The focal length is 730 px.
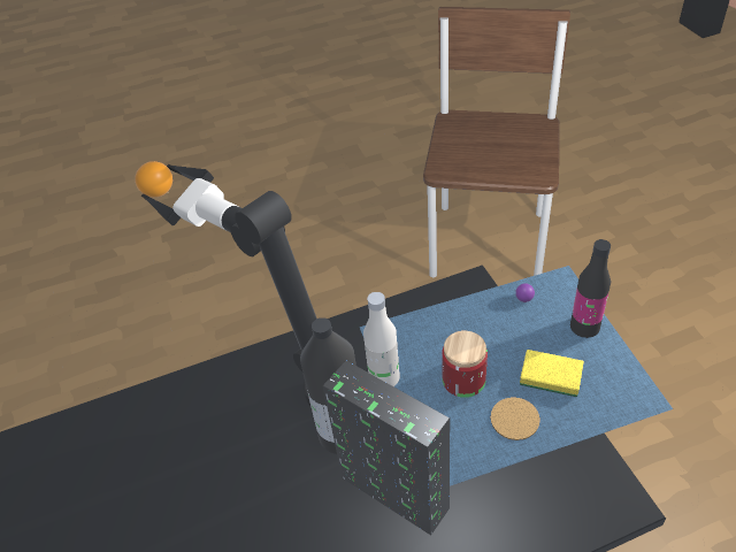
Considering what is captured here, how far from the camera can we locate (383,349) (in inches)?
51.76

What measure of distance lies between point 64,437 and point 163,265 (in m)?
1.519

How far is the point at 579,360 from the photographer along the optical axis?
1384 millimetres

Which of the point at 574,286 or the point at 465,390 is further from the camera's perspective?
the point at 574,286

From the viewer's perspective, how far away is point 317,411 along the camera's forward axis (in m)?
1.231

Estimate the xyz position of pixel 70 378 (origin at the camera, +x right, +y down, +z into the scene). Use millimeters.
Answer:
(-1005, 349, 2501)

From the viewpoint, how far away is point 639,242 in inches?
107.72

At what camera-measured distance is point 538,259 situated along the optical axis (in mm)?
2527

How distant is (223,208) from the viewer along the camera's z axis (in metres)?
1.219

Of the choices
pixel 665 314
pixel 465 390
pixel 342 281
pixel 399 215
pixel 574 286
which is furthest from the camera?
pixel 399 215

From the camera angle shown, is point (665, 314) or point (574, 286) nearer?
point (574, 286)

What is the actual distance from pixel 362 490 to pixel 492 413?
280mm

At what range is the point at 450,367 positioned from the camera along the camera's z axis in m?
1.321

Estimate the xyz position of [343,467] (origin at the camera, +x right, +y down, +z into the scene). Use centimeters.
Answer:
(-4.2, 32.8, 124.6)

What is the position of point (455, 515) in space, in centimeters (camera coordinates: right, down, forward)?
(14.8, 40.3, 121.7)

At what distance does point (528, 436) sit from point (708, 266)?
166.4 centimetres

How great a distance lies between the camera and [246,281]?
2757 mm

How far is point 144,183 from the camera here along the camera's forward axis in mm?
1354

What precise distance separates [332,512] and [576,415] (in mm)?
476

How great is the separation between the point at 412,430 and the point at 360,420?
95mm

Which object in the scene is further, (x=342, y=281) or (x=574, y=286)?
(x=342, y=281)

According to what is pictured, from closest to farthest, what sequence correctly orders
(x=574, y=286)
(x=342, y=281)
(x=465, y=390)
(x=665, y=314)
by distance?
1. (x=465, y=390)
2. (x=574, y=286)
3. (x=665, y=314)
4. (x=342, y=281)

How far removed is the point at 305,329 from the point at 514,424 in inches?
16.64
